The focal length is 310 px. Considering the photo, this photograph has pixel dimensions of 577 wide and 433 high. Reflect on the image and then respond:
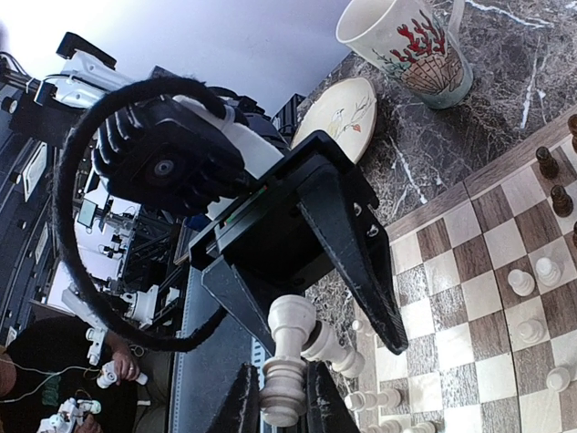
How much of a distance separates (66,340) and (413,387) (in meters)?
1.116

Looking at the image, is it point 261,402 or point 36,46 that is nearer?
point 261,402

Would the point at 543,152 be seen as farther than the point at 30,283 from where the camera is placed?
No

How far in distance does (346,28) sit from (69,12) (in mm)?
602

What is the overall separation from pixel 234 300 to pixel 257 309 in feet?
0.042

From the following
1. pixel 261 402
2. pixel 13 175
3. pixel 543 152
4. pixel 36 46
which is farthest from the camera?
pixel 13 175

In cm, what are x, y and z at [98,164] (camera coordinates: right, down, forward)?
(-6.2, -1.7, 8.9)

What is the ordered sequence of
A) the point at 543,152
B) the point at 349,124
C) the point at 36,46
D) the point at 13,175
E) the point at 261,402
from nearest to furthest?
the point at 261,402 → the point at 543,152 → the point at 349,124 → the point at 36,46 → the point at 13,175

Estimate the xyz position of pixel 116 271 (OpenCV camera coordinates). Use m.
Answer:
(-2.073, 0.659, 3.337)

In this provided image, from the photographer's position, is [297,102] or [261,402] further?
[297,102]

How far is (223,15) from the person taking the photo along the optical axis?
51.2 centimetres

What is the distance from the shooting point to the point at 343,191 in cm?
13.3

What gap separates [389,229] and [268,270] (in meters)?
0.166

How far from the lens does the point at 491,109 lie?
255 mm

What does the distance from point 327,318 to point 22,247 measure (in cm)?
438.8

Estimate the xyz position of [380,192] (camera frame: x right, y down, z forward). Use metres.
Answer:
(0.108, -0.028, 0.357)

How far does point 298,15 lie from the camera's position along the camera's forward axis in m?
0.511

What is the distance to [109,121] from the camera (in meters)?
0.089

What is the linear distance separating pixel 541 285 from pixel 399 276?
12.8 cm

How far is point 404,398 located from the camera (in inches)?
8.27

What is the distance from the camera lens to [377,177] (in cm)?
36.9

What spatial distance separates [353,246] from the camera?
12.0cm

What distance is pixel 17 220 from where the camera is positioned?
3.037m
